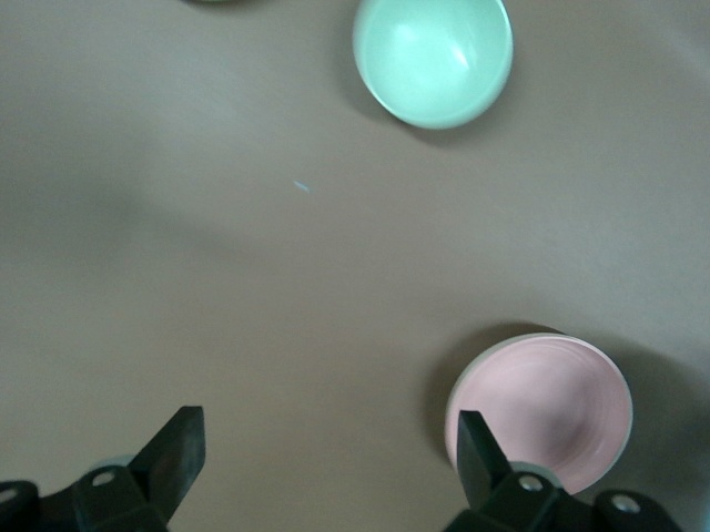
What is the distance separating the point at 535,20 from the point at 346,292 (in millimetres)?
328

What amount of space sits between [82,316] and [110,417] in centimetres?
12.4

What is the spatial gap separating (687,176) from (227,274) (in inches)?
19.18

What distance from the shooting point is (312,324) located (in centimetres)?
47.3

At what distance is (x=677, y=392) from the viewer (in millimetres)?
468

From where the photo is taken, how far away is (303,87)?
0.432 m

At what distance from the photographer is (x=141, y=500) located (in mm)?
98

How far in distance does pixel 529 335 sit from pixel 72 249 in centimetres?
49.4

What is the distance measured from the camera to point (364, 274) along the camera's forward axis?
1.515ft

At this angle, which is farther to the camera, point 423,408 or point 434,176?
point 423,408

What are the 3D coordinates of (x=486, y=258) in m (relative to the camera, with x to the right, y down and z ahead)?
(0.135, -0.013, 0.454)

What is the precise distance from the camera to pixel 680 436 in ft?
1.559

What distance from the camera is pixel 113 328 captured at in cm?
48.0

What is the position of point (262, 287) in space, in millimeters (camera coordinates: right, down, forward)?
(-104, 18, 468)

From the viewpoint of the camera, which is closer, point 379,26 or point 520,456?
point 379,26

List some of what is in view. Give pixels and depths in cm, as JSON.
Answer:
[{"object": "salmon pink plate", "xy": [539, 410], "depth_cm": 45.7}, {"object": "green bowl", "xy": [433, 61], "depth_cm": 41.1}]

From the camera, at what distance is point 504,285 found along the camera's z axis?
45.8 centimetres
